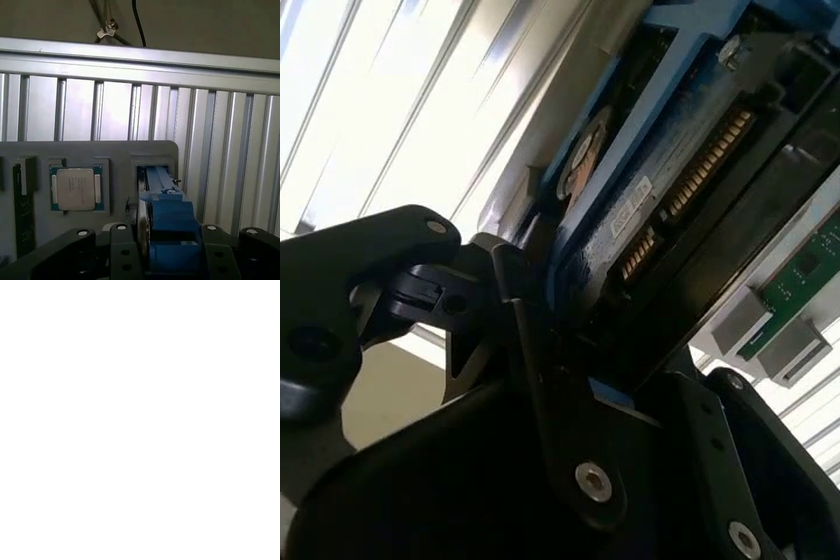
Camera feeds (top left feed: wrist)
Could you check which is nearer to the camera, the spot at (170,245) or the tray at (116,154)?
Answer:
In the depth comparison of the spot at (170,245) and the tray at (116,154), the closer one is the spot at (170,245).
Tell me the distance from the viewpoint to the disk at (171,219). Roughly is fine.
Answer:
Measured from the camera, the disk at (171,219) is 0.12 metres away.
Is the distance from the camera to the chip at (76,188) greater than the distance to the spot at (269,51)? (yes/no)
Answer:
no
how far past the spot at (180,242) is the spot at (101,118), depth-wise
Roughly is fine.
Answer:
From the viewpoint, the spot at (101,118) is farther than the spot at (180,242) by approximately 0.14 metres.
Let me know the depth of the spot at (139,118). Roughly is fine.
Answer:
The spot at (139,118) has a depth from the camera of 0.24 metres.
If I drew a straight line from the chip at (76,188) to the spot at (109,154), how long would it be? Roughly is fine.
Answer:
The vector from the chip at (76,188) to the spot at (109,154) has a length of 0.05 metres.
